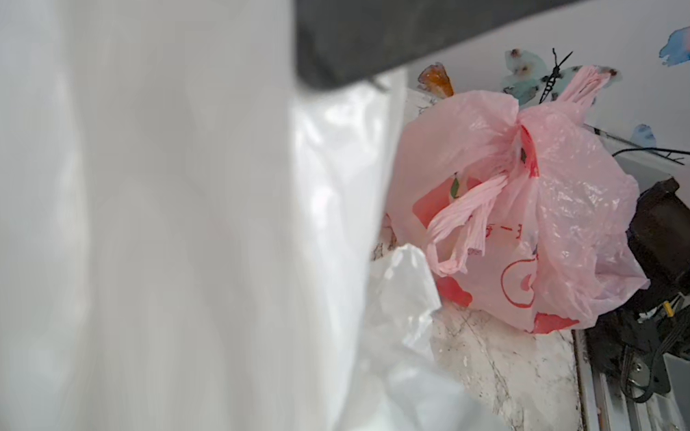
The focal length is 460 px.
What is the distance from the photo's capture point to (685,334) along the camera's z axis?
0.542 meters

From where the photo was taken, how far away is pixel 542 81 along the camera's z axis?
764 millimetres

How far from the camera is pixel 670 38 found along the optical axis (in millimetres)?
701

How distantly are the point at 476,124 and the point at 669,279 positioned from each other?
0.213 meters

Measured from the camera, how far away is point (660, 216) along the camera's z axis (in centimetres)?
48.3

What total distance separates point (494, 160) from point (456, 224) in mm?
72

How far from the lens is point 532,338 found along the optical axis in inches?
20.28

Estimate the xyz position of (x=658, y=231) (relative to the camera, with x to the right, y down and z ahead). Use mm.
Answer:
(274, 10, 482)

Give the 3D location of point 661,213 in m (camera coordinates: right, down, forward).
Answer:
(0.277, -0.005, 0.482)

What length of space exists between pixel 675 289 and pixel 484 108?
0.741 feet

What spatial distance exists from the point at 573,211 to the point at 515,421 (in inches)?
7.08

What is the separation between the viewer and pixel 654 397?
51.5cm

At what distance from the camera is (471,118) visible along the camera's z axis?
459mm

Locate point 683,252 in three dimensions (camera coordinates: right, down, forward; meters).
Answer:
(0.284, 0.026, 0.468)

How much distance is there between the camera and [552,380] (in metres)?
0.494

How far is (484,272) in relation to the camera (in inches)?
18.45
